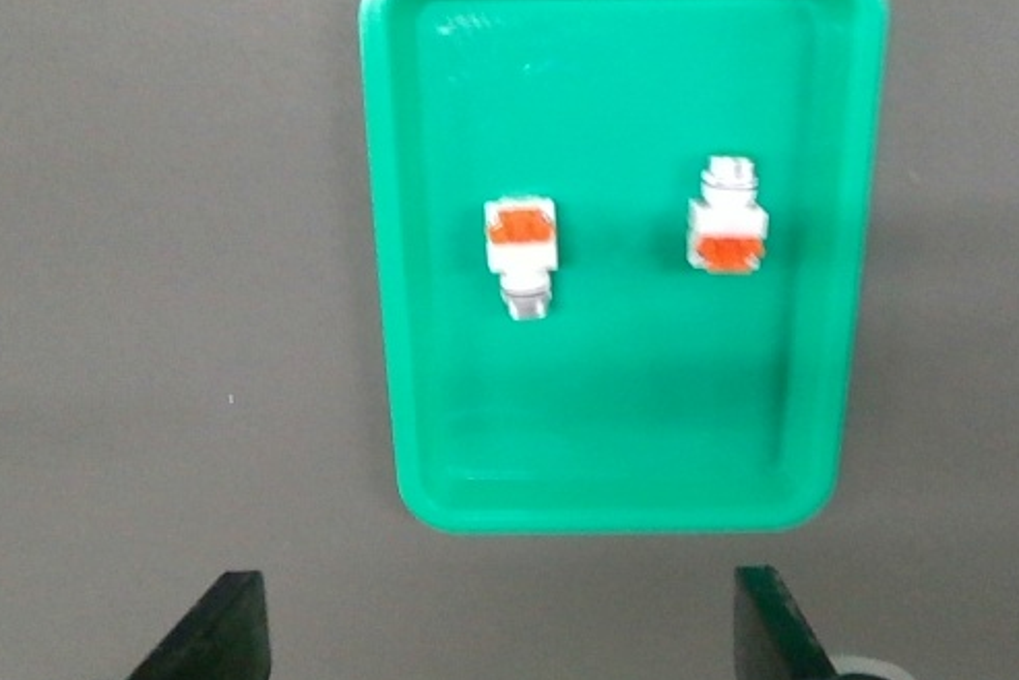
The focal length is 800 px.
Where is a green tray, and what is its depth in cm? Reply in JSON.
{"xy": [610, 60], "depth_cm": 43.0}
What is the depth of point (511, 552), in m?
0.53
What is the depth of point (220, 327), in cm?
47.8
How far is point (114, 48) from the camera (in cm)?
42.7
